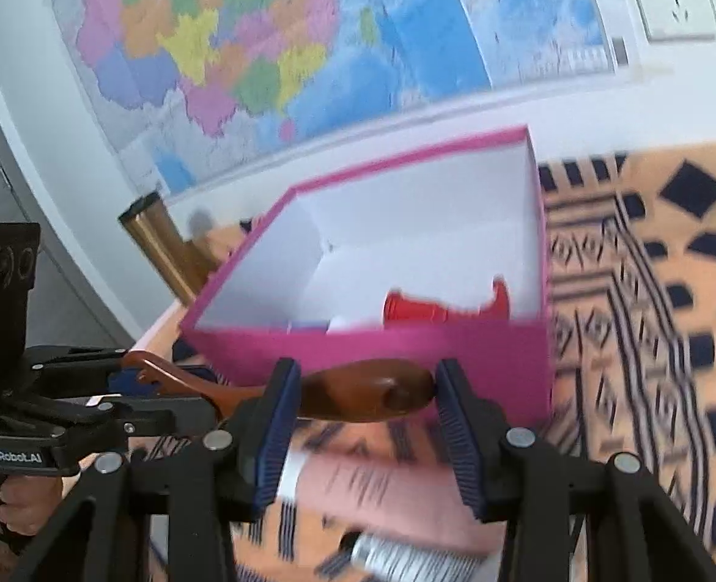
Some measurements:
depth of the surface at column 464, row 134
~374 millimetres
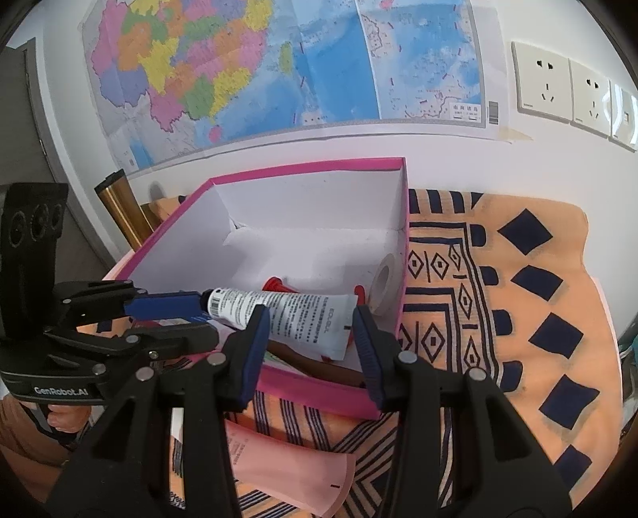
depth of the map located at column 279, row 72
~261 millimetres
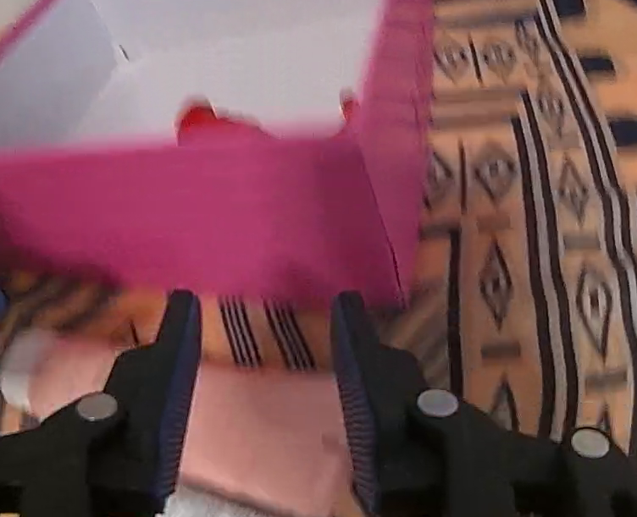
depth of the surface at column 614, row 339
~181 millimetres
